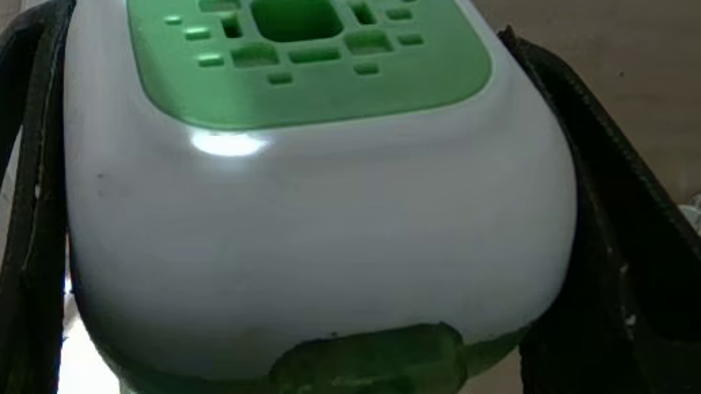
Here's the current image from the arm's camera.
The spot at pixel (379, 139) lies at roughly 8.0 cm from the camera.
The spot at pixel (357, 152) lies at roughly 8.0 cm from the camera.
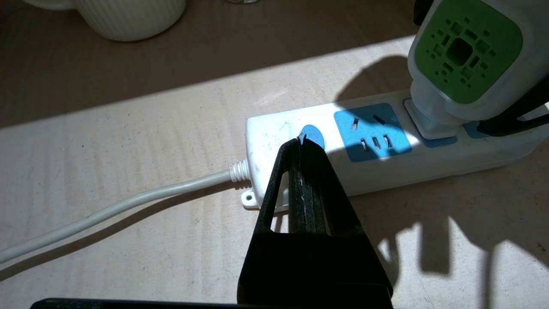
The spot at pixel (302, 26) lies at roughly 24.0 cm from the camera.
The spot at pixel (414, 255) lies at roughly 14.7 cm from the camera.
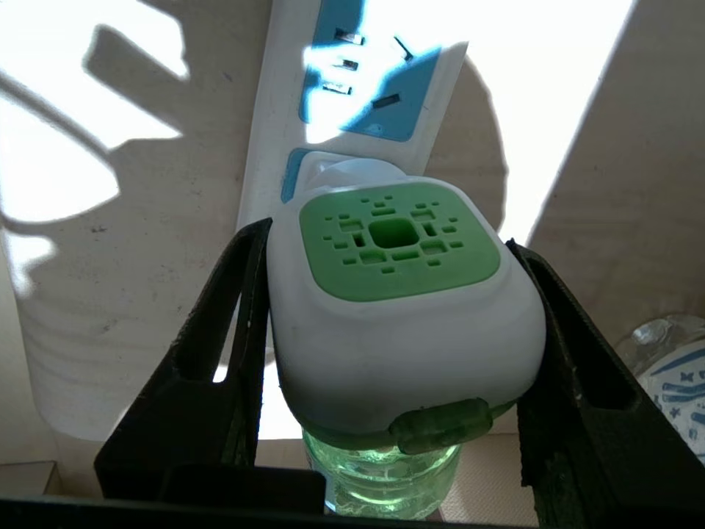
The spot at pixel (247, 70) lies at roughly 15.2 cm from the camera.
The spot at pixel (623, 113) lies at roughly 18.6 cm from the camera.
